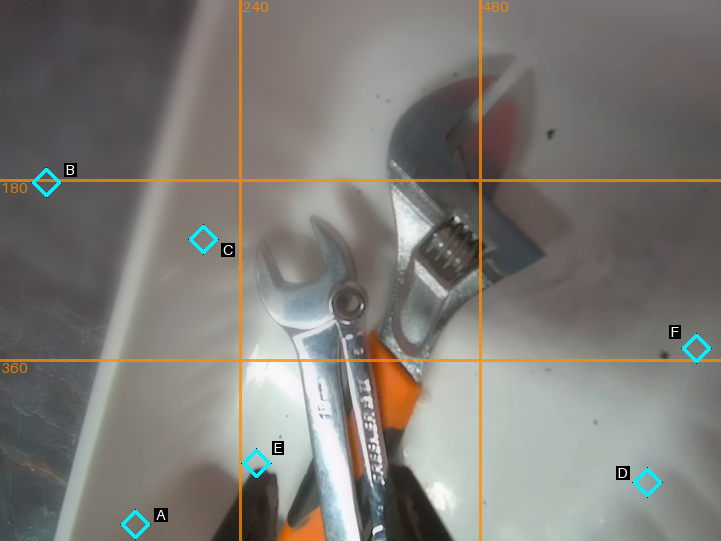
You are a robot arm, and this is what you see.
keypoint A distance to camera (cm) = 14.1
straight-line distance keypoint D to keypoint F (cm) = 4.0
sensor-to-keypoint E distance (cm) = 17.0
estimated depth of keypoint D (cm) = 12.7
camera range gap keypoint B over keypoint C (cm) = 6.6
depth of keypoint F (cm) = 12.5
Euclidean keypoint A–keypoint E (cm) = 4.9
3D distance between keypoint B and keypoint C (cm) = 12.9
